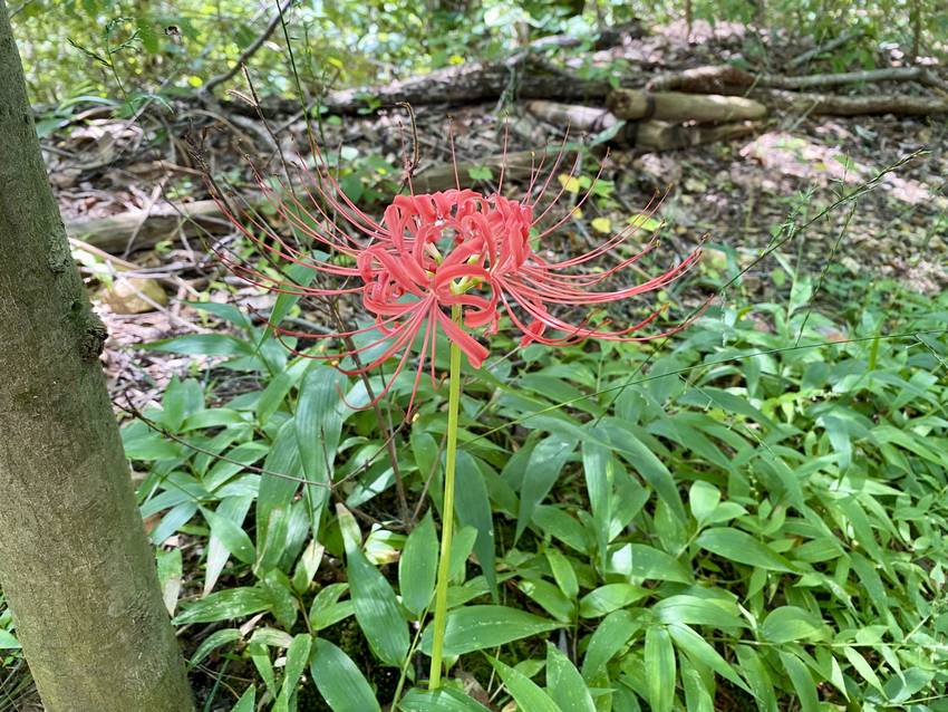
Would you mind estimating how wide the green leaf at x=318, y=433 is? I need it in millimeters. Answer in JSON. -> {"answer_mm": 26}
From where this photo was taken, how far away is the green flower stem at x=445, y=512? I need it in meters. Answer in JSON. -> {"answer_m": 0.444}
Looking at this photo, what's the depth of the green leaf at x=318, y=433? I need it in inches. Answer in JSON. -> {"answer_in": 22.2}
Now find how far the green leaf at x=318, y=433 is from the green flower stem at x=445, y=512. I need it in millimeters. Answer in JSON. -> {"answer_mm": 145}
